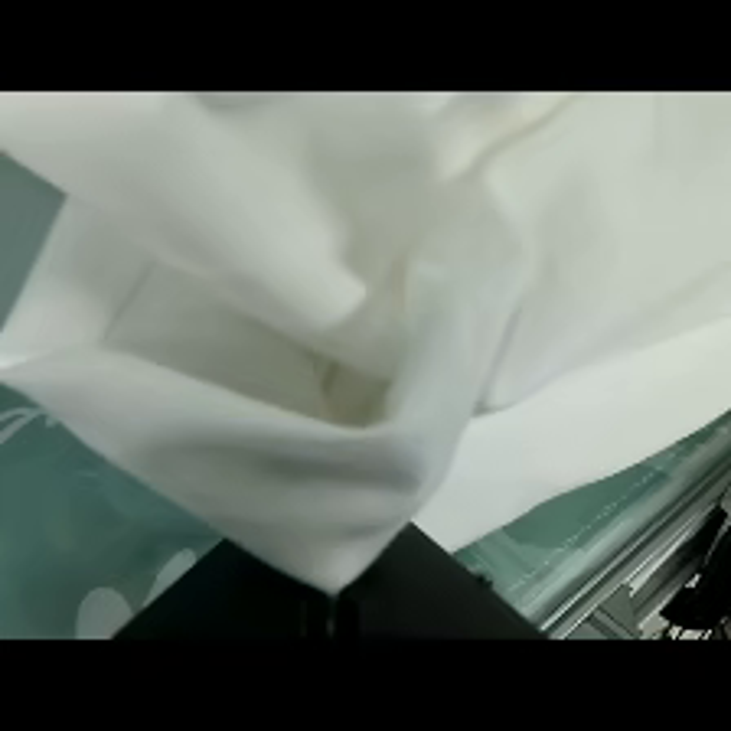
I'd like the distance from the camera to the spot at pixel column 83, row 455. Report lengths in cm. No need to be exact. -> 16 centimetres.
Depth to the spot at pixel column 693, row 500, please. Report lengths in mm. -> 528 millimetres.
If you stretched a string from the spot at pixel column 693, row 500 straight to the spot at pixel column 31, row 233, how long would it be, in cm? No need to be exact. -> 51 centimetres.
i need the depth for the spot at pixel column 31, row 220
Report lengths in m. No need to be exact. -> 0.12 metres.
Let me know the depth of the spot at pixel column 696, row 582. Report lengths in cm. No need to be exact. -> 66 centimetres.
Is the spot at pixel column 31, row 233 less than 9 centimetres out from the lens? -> Nope.
